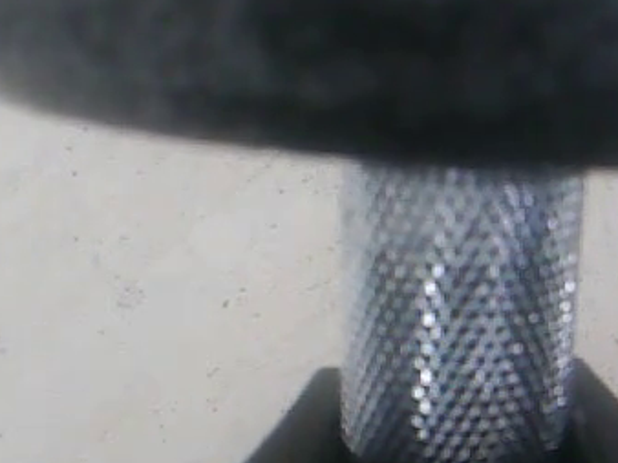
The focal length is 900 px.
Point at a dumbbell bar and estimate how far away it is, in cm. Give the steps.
Pixel: (459, 317)
Opposite edges: (348, 450), (554, 456)
Size in pixels = √((554 - 348)² + (456 - 450)²) = 206 px
Actual size ≈ 2.4 cm
Distance from the camera = focal length × actual size / size in pixels = 900 × 2.4 / 206 = 10.5 cm
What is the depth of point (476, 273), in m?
0.095
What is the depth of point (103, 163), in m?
0.264
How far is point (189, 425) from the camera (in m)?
0.231
